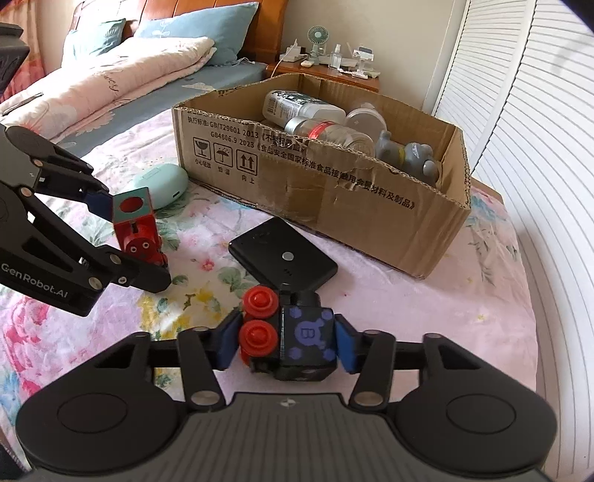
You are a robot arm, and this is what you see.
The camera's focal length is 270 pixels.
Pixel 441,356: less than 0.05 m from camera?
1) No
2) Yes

1

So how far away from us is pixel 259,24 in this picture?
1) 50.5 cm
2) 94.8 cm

2

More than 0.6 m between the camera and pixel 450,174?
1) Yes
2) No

2

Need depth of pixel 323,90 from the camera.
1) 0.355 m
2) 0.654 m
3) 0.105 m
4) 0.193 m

1

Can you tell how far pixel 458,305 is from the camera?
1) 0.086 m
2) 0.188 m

2

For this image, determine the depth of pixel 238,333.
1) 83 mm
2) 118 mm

2

